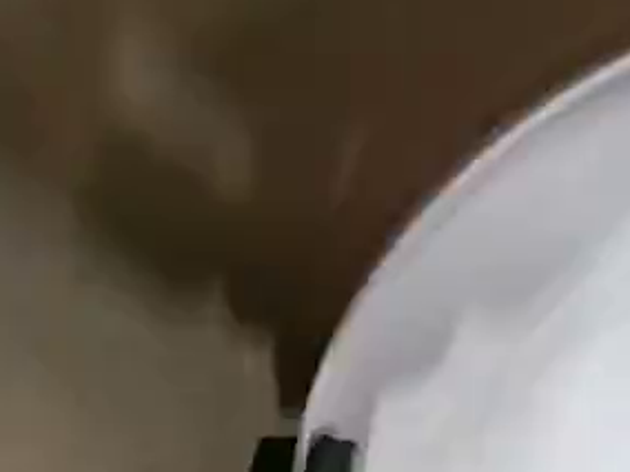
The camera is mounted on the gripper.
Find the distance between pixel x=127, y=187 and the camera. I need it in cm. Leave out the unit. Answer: 14.7
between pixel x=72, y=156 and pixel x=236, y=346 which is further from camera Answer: pixel x=236, y=346
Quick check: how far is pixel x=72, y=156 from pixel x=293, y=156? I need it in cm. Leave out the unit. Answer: 3.7
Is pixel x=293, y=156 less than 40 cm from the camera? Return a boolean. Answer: True
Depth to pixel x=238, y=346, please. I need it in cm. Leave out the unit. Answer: 16.6
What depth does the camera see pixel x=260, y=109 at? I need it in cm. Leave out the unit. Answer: 14.0
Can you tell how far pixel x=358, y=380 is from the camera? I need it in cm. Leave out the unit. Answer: 15.4
